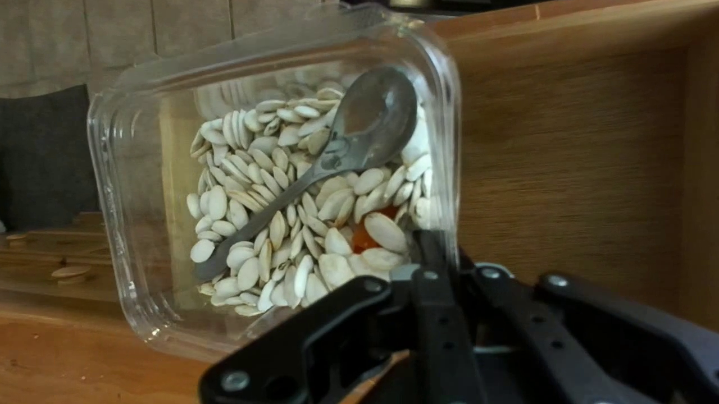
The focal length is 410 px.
What distance separates the drawer located at <567, 184> from the camera? Reply in plain English.

The drawer located at <567, 184> lies at roughly 0.403 metres from the camera.

how far away is the spot at <292, 347> from the camera in this shot
Reply in plain English.

The estimated depth of the spot at <292, 347> from the camera is 0.095 metres.

What's the distance to the spot at <551, 30> from the camera position? Reply in plain English.

From the lens, the spot at <551, 30> is about 0.295 metres away.

For the spot at <57, 219> and the spot at <377, 334>, which is farther from the camera? Reply in plain English.

Between the spot at <377, 334> and the spot at <57, 219>, the one that lies farther from the camera is the spot at <57, 219>.

Find the depth of the spot at <481, 35>. Reply in plain English.

The depth of the spot at <481, 35> is 0.301 metres.

